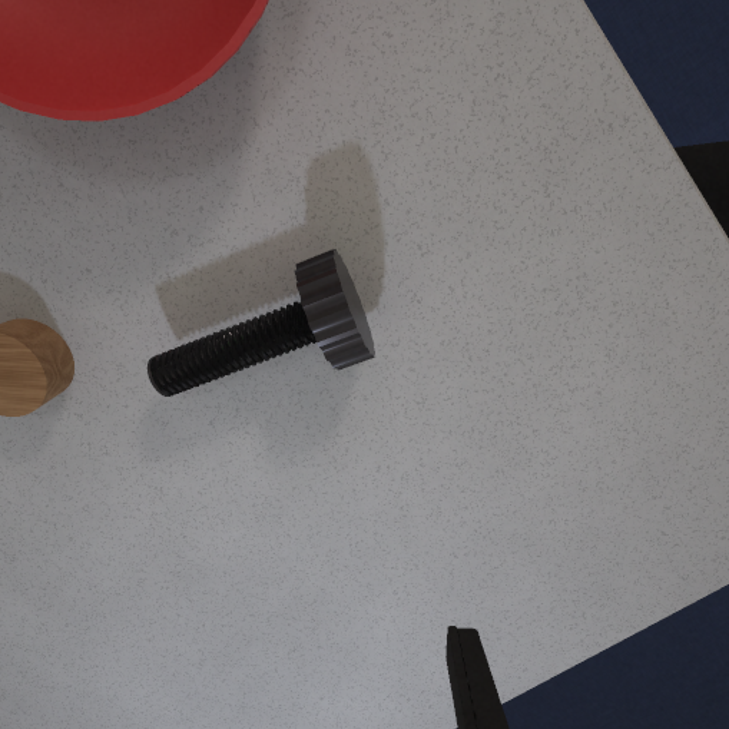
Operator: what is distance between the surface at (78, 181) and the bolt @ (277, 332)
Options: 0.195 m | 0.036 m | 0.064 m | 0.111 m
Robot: 0.111 m
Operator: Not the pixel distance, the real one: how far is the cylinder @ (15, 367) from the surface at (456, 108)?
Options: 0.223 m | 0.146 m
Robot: 0.223 m
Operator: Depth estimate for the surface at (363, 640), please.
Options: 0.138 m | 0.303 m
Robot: 0.303 m
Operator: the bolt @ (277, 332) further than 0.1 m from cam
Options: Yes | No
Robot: Yes
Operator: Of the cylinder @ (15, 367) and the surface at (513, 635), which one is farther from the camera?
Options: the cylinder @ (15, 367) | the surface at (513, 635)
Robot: the surface at (513, 635)
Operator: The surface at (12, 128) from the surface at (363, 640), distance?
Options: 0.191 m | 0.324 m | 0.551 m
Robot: 0.324 m
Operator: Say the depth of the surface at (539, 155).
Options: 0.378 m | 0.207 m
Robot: 0.207 m
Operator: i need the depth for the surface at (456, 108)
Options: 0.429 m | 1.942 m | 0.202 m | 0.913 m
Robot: 0.202 m
